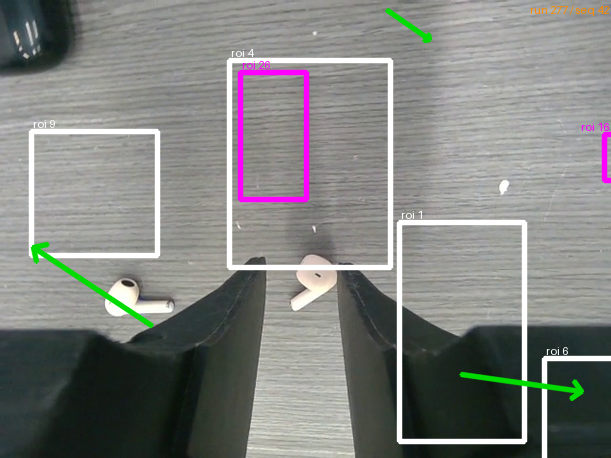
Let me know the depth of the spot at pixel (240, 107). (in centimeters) 15.0
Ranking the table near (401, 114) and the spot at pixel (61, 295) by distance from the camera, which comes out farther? spot at pixel (61, 295)
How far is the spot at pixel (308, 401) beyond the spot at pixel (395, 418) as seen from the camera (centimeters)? 14.4
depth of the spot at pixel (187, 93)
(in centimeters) 15.0
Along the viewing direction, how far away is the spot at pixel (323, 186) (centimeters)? 15.9
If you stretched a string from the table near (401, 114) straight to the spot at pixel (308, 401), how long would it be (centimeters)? 15.6
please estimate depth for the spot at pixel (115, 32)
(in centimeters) 14.5
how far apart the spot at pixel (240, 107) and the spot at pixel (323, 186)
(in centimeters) 4.7
